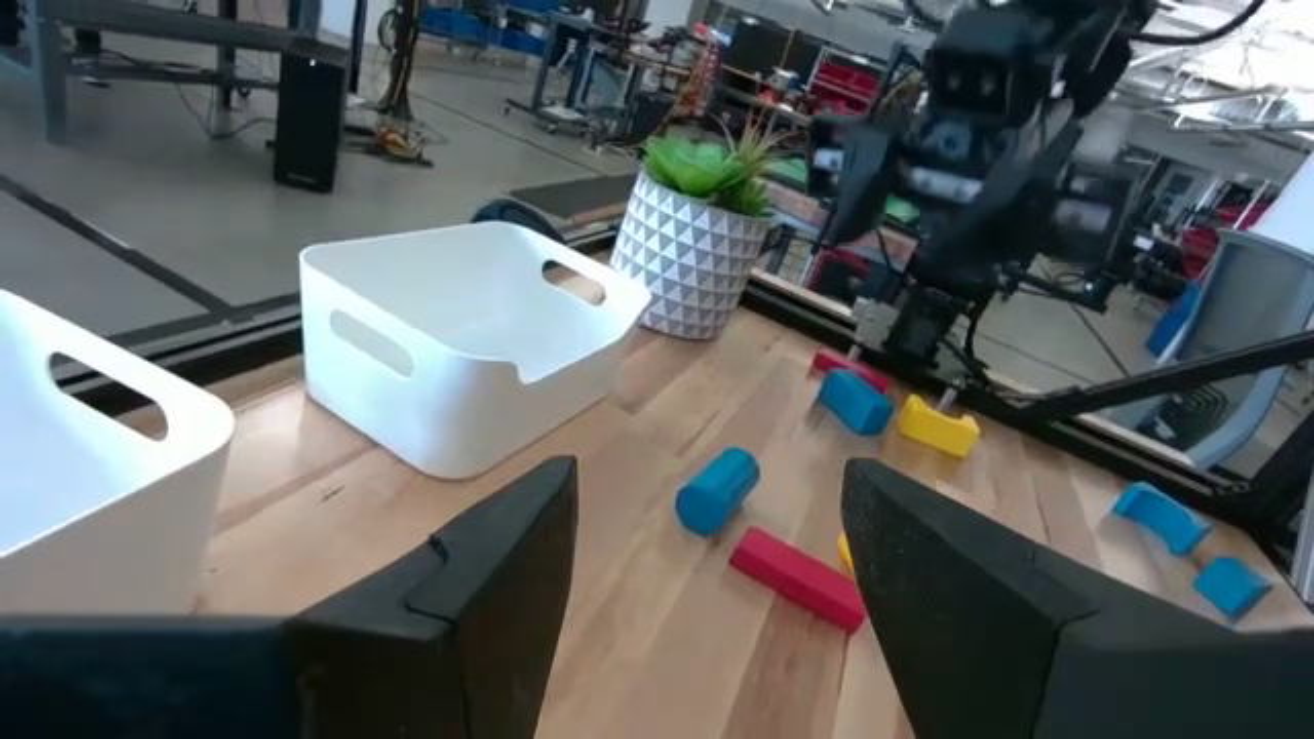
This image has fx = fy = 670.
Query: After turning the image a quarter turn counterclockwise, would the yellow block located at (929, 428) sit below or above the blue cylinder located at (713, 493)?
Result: Above
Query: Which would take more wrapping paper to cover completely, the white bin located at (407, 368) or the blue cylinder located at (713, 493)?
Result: The white bin
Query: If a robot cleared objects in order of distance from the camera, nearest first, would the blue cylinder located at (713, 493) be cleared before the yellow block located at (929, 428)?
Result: Yes
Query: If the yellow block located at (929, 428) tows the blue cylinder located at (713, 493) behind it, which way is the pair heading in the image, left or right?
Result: Right
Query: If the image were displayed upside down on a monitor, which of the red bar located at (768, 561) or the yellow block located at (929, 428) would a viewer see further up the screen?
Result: The red bar
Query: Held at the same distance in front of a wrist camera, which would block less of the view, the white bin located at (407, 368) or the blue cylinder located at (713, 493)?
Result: The blue cylinder
